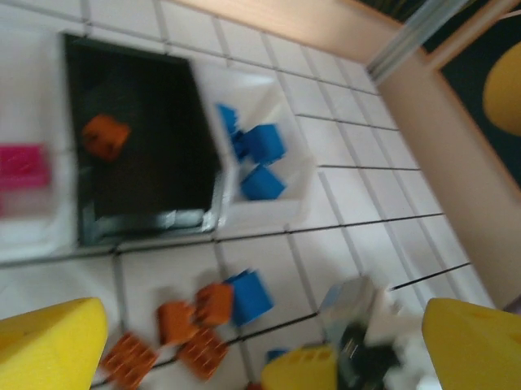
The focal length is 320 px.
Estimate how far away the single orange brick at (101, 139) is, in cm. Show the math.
Real size ≈ 4.2 cm
Endpoints: (93, 155), (113, 118)
Size in the image = √((113 - 93)² + (155 - 118)²) = 42 px
Distance from the camera = focal length × real size / size in the image = 320 × 4.2 / 42 = 32.0 cm
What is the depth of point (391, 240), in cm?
49.9
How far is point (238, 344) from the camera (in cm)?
30.2
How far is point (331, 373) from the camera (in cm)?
21.2
